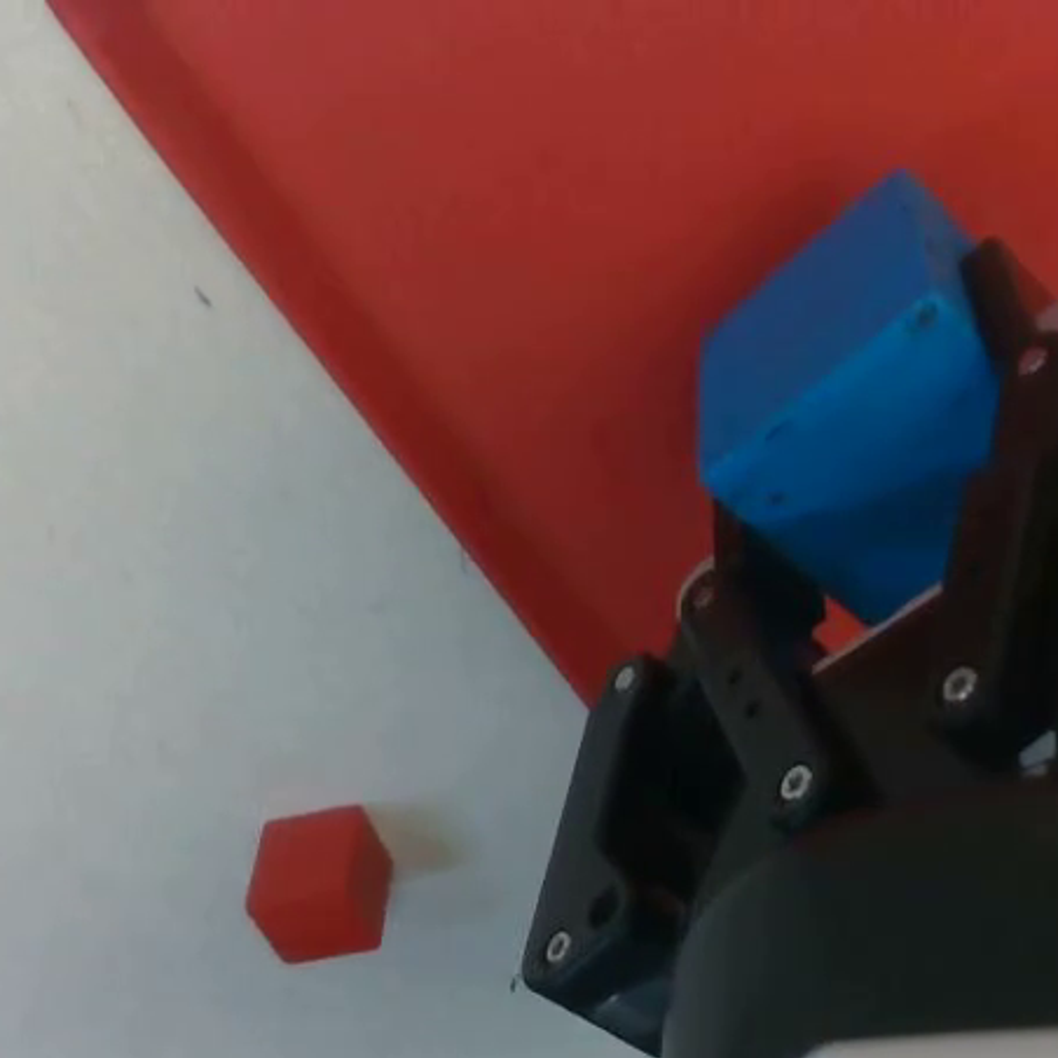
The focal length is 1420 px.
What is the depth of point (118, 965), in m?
0.44
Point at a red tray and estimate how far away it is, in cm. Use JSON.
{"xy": [502, 204], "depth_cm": 29.0}
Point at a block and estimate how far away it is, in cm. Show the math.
Position in the image: (319, 883)
Endpoints: (246, 897), (392, 872)
Span in pixels = √((392 − 246)² + (897 − 872)²) = 148 px
Real span ≈ 4.2 cm
Distance = focal length × real span ÷ span in pixels = 1420 × 4.2 ÷ 148 = 40.3 cm
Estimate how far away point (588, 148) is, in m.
0.28
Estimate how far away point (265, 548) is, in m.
0.34
